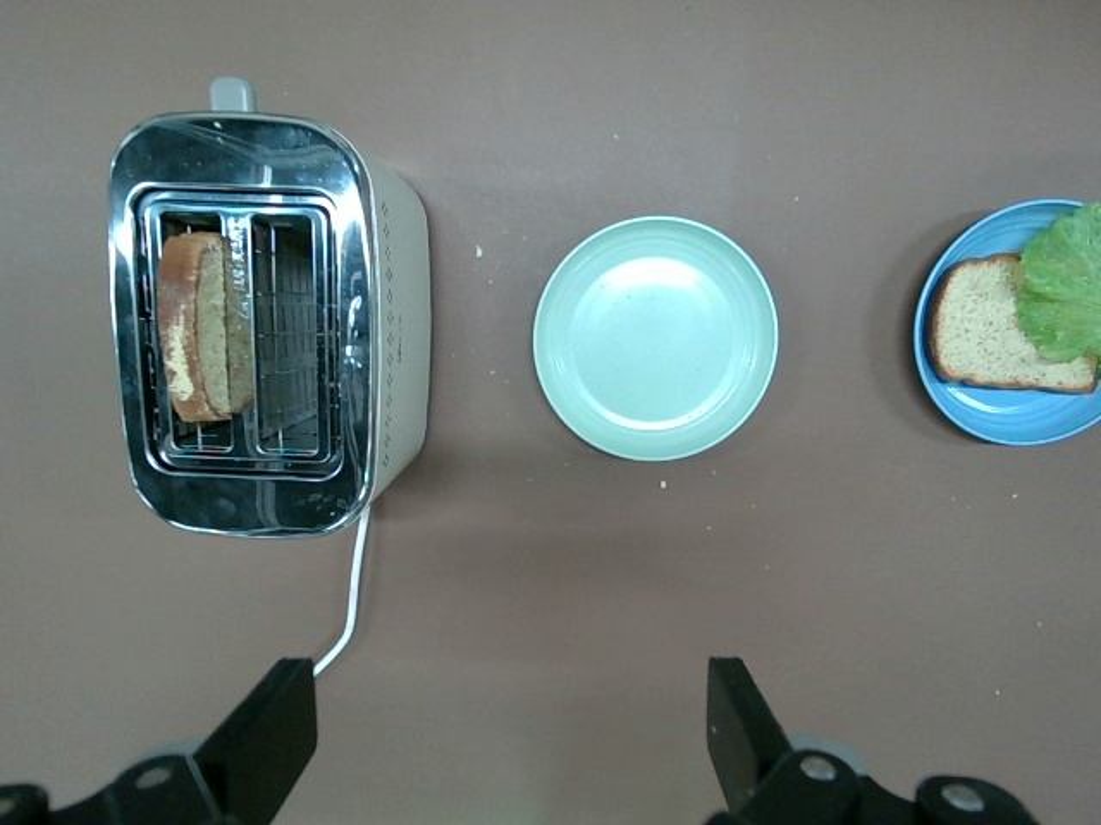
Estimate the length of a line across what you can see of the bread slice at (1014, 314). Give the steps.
True span ≈ 10.6 cm
Edge pixels: (1010, 386), (1019, 256)
Span in the image = √((1019 − 1010)² + (386 − 256)²) = 130 px
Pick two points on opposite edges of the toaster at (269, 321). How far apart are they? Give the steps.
True span ≈ 24.5 cm
Edge pixels: (269, 114), (269, 535)
Span in the image = 535 − 114 = 421 px
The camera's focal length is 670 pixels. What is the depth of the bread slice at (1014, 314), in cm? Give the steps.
Depth = focal length × true span ÷ span in the image = 670 × 10.6 ÷ 130 = 54.6 cm
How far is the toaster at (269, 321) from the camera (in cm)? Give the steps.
Depth = focal length × true span ÷ span in the image = 670 × 24.5 ÷ 421 = 39.0 cm
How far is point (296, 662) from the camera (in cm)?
14.4
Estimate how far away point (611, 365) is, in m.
0.562
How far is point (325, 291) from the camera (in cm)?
38.1
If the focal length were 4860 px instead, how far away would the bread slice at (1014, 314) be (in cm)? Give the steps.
Depth = focal length × true span ÷ span in the image = 4860 × 10.6 ÷ 130 = 396.3 cm
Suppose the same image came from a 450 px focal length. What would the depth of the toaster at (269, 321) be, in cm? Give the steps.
Depth = focal length × true span ÷ span in the image = 450 × 24.5 ÷ 421 = 26.2 cm
